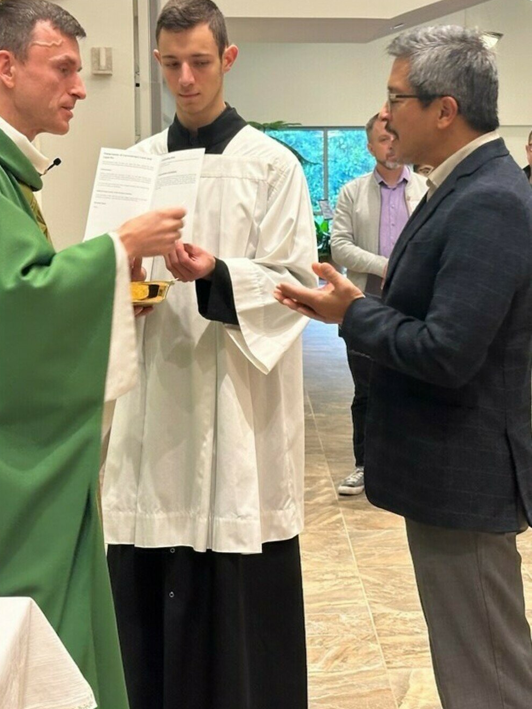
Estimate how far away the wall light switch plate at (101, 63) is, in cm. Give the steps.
Edges: (101, 46), (101, 76)
Physical size ≈ 16.3 cm
Size in pixels = 76 − 46 = 30 px
Focal length ≈ 980 px
Depth = focal length × physical size ÷ size in pixels = 980 × 16.3 ÷ 30 = 532.5 cm
